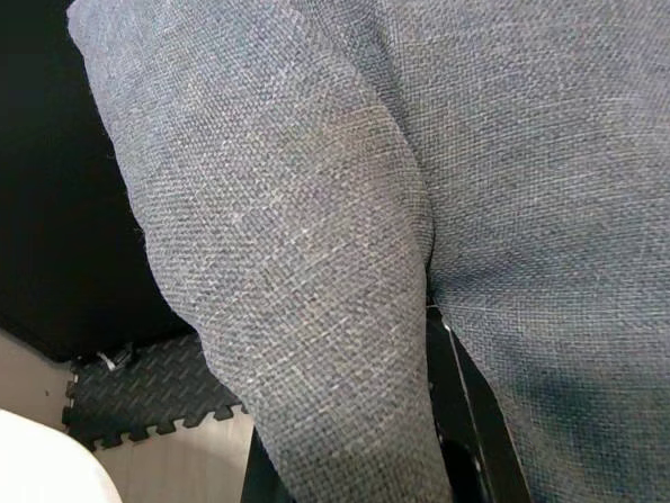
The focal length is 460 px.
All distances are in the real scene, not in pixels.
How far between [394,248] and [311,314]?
0.016 metres

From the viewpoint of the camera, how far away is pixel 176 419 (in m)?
0.778

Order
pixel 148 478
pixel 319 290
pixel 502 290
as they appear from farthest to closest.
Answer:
pixel 148 478
pixel 502 290
pixel 319 290

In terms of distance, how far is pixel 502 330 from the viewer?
86 millimetres

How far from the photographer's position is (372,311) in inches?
2.43

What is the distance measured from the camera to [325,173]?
0.224 feet

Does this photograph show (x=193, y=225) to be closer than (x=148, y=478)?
Yes

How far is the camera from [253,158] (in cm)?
7.0

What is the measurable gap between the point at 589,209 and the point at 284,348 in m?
0.055

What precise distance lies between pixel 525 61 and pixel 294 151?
0.043 meters

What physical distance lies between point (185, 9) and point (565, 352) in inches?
3.66

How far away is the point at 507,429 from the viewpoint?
0.222 feet

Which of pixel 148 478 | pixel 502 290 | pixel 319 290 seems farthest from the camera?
pixel 148 478

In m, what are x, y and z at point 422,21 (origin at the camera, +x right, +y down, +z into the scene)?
(0.016, -0.042, 0.083)

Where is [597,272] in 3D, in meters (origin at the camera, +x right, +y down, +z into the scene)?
(0.045, 0.004, 0.078)

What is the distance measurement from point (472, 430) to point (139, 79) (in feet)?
0.285

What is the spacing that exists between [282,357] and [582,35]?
0.073 meters

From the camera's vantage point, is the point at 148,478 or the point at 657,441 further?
the point at 148,478

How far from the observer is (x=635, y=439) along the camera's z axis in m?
0.078

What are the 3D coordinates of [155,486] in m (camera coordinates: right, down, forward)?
(-0.291, 0.383, 0.743)

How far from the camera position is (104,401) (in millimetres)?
832

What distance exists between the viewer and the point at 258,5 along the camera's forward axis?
3.13 inches
